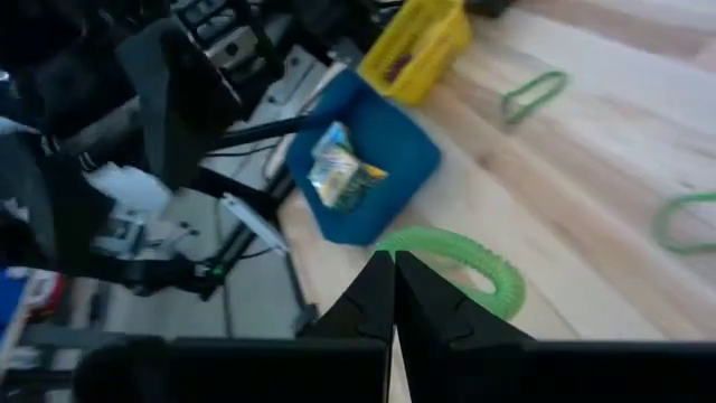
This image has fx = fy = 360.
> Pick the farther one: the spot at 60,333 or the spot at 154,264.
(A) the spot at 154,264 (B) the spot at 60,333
(B)
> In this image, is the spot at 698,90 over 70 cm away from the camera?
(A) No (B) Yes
(A)
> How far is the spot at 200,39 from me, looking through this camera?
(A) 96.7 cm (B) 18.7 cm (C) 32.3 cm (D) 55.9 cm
(B)
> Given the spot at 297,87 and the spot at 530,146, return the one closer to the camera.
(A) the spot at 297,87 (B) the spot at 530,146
(B)
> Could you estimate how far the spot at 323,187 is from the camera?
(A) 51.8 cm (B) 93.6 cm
(A)
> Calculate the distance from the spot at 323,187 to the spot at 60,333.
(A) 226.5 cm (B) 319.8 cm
(B)
